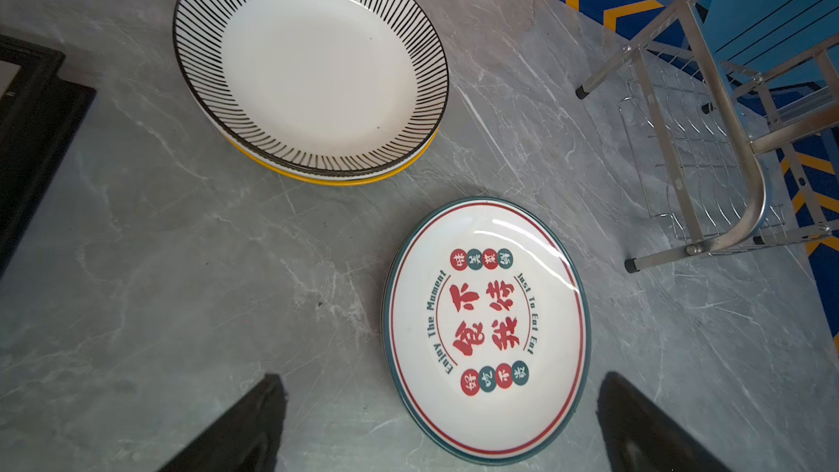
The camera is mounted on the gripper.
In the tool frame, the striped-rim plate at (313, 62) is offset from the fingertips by 114 mm left, 66 mm up and 242 mm forward.
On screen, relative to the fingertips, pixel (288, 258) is higher.
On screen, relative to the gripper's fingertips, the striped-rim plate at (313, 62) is higher.
